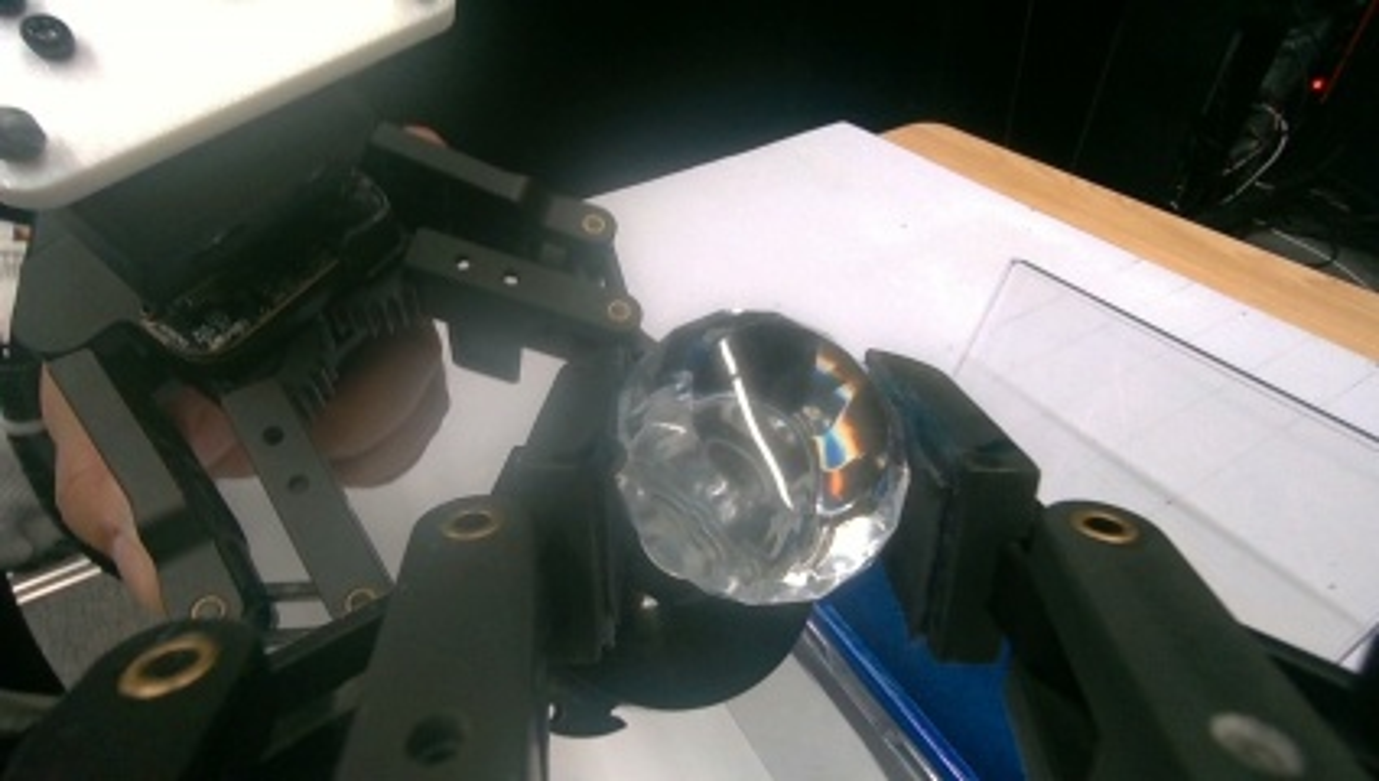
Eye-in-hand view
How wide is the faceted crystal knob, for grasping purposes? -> 3 cm
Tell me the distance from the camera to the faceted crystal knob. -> 9 cm
